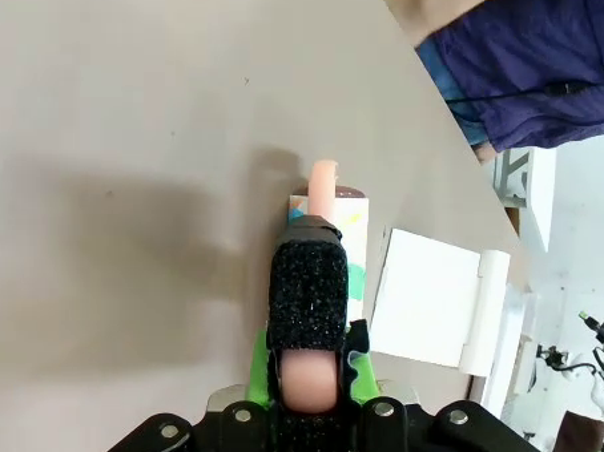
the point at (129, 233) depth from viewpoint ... 192 mm.
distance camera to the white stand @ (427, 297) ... 389 mm.
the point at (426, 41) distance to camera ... 684 mm.
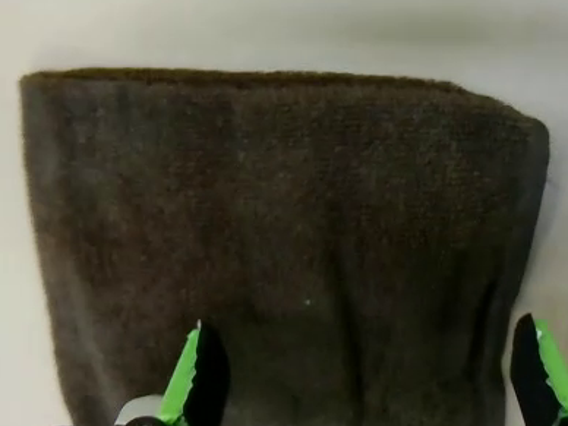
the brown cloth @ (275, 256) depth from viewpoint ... 166 mm.
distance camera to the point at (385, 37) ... 152 mm.
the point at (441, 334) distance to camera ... 159 mm.
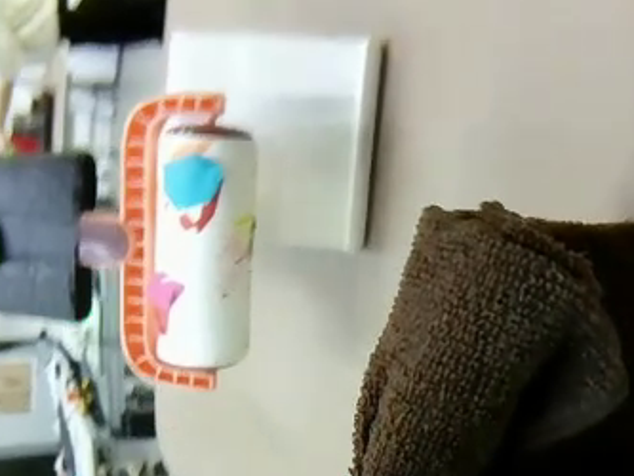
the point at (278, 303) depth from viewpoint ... 477 mm.
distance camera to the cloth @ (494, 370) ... 120 mm.
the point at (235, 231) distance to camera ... 307 mm.
